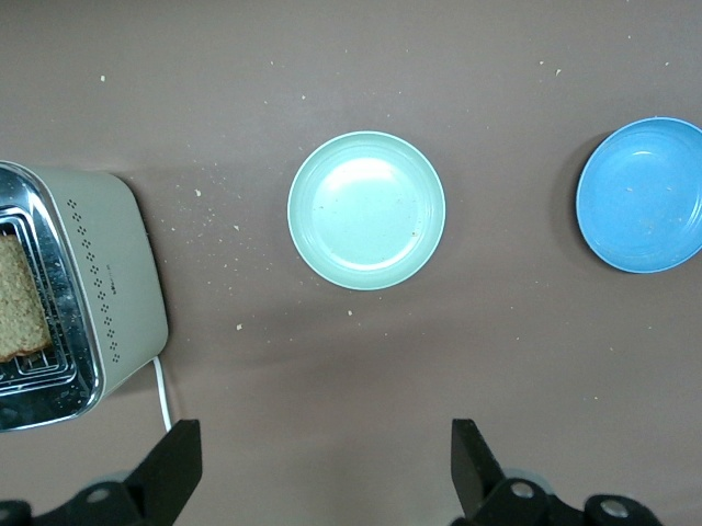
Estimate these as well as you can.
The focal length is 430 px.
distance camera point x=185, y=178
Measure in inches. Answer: 21.4 inches.
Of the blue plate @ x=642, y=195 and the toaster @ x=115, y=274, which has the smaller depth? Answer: The toaster.
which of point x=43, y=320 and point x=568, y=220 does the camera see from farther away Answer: Point x=568, y=220.
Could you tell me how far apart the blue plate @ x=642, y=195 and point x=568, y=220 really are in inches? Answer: 3.9 inches.
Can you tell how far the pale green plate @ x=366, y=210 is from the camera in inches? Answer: 21.7 inches.
